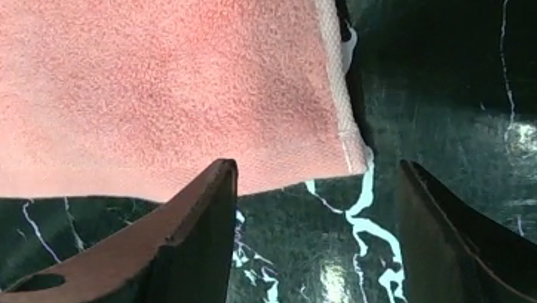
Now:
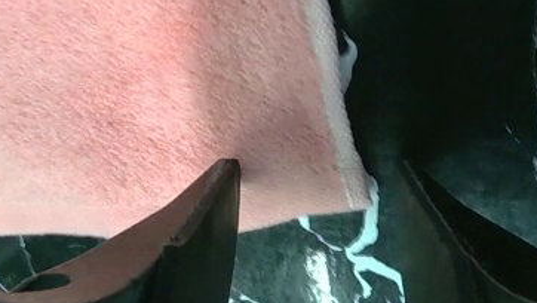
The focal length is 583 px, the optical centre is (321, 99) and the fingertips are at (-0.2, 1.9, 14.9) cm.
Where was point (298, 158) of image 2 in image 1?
[306, 127]
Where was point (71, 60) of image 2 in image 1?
[120, 41]
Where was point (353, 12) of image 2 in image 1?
[354, 5]
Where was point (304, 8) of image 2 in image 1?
[314, 0]
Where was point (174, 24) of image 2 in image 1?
[206, 12]
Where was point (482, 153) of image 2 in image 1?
[461, 126]
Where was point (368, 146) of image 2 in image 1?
[365, 119]
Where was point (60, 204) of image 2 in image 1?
[103, 166]
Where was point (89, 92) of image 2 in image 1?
[134, 69]
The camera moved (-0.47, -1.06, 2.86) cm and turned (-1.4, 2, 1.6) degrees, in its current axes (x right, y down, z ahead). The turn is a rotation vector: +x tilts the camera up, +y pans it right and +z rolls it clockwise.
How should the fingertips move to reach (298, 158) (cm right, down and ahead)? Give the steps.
Match in image 1: (306, 127)
Lens distortion: small
Without the rotation = (306, 127) rotated by (1.4, -2, -1.6) degrees = (286, 113)
Parallax in y = 113 - 158 = -45 px
Pixels from centre = 113 - 99 = 14 px
Depth = (focal length * move down - pixels from centre * move ahead) / parallax = (583 * (-1.06) - 14 * 2.86) / (-45) = (-617.98 - 40.04) / (-45) = -658.02 / (-45) = 14.6 cm
Right of the camera = (x - centre x) * depth / focal length = (298 - 321) * 14.6 / 583 = -0.6 cm
Down from the camera = (y - centre y) * depth / focal length = (158 - 99) * 14.6 / 583 = 1.5 cm
From the fingertips = (right, down, depth) - fingertips = (-0.6, 1.5, 14.6) - (-0.2, 1.9, 14.9) = (-0.4, -0.4, -0.3) cm
Is that point where the fingertips would close? yes
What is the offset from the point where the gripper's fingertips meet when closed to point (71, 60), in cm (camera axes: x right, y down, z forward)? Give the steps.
Match in image 1: (120, 41)
Lens distortion: small
Without the rotation = (120, 41) rotated by (1.4, -2, -1.6) degrees = (95, 32)
Parallax in y = 32 - 60 = -28 px
Pixels from centre = 32 - 99 = -67 px
Depth = (focal length * move down - pixels from centre * move ahead) / parallax = (583 * (-1.06) - (-67) * 2.86) / (-28) = (-617.98 - (-191.62)) / (-28) = -426.36 / (-28) = 15.2 cm
Right of the camera = (x - centre x) * depth / focal length = (71 - 321) * 15.2 / 583 = -6.5 cm
Down from the camera = (y - centre y) * depth / focal length = (60 - 99) * 15.2 / 583 = -1.0 cm
From the fingertips = (right, down, depth) - fingertips = (-6.5, -1.0, 15.2) - (-0.2, 1.9, 14.9) = (-6.3, -2.9, 0.3) cm
Is that point where the fingertips would close? no
